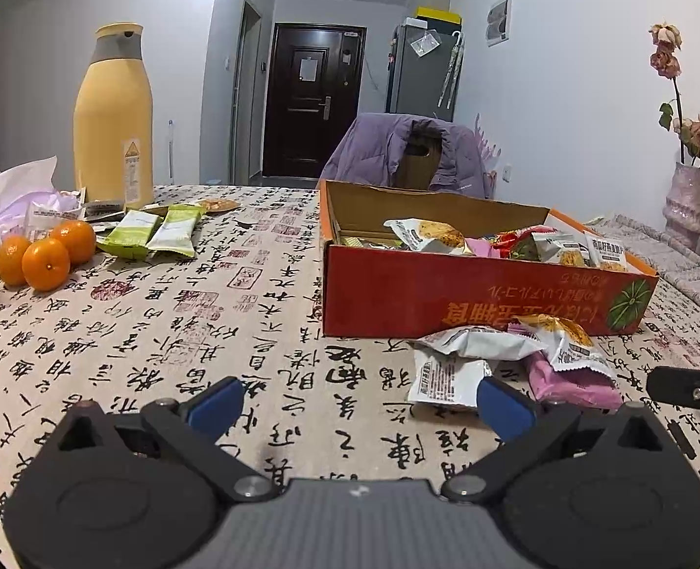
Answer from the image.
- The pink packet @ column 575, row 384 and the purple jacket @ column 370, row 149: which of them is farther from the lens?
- The purple jacket
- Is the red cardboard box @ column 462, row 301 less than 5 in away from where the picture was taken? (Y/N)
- N
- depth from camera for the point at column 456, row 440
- 7.1 in
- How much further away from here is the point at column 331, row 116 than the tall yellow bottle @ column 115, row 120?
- 156.6 in
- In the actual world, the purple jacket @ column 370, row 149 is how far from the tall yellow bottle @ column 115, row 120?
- 35.6 in
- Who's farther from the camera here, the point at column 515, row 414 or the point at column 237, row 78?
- The point at column 237, row 78
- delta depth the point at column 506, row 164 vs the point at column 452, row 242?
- 61.8 in
